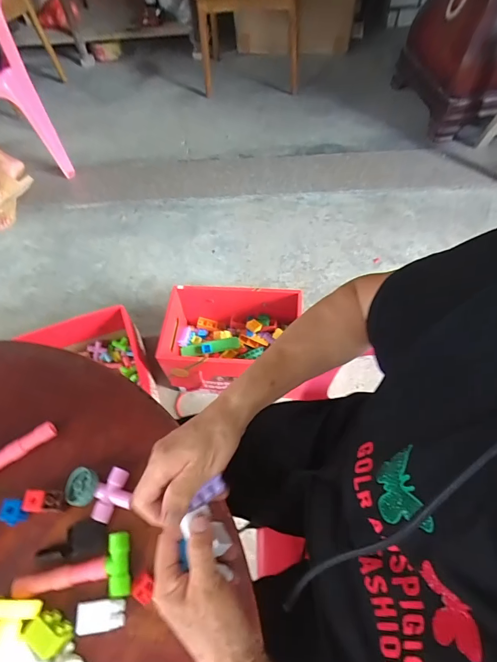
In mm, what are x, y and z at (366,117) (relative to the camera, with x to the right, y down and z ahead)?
(634, -1148, 1992)

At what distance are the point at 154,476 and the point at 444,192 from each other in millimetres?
1657

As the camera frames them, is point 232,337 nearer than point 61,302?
Yes

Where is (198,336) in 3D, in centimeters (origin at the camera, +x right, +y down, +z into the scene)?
(-15.6, 1.8, 116.4)

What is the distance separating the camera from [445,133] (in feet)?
5.539

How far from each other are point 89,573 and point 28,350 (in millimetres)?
320

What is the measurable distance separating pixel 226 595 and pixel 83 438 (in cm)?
27.0

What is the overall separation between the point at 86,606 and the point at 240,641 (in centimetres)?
17.9

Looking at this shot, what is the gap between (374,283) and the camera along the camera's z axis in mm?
399

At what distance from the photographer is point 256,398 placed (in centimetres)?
34.2

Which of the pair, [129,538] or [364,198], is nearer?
[129,538]

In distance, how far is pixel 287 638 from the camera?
0.400m

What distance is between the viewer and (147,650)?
14.03 inches

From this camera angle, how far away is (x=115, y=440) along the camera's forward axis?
463mm

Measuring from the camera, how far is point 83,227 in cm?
166.5

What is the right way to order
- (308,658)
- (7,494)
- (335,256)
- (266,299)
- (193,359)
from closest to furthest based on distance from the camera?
1. (308,658)
2. (7,494)
3. (193,359)
4. (266,299)
5. (335,256)

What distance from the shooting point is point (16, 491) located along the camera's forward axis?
449 millimetres

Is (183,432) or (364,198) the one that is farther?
(364,198)

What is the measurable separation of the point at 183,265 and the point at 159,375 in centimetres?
45.5

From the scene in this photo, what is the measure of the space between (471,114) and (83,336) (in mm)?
1869

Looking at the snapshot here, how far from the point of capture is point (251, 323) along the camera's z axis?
1.104m

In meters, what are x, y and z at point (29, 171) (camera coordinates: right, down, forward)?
(-1.230, -0.898, 2.089)

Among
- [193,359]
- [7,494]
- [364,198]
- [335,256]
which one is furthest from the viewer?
[364,198]
